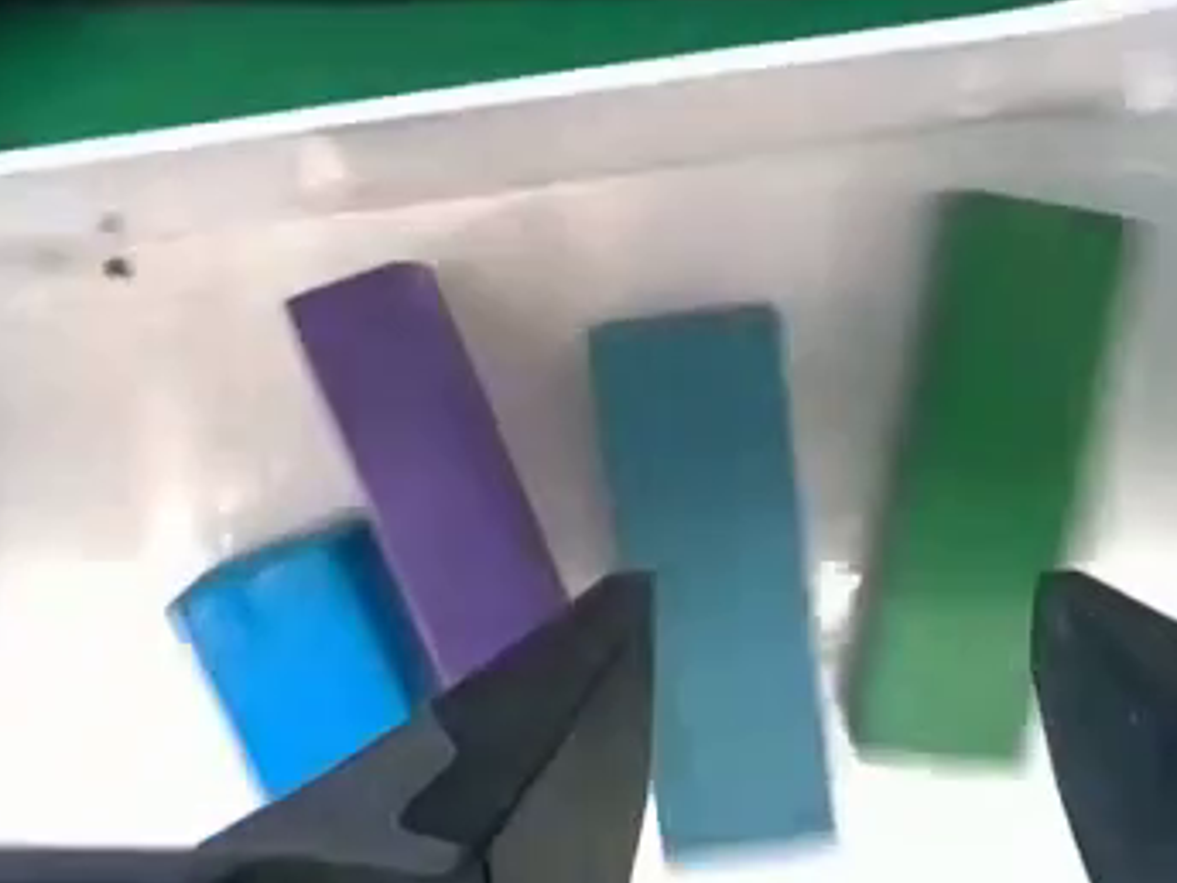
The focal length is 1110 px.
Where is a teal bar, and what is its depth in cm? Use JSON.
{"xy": [713, 610], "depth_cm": 14.7}
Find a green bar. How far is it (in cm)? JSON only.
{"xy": [980, 467], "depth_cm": 14.9}
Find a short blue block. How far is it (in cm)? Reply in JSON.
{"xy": [299, 655], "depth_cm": 14.4}
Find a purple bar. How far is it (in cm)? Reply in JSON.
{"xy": [425, 467], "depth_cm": 13.3}
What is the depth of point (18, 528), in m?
0.15
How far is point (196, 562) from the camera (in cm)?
15.6
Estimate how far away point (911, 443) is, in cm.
14.9
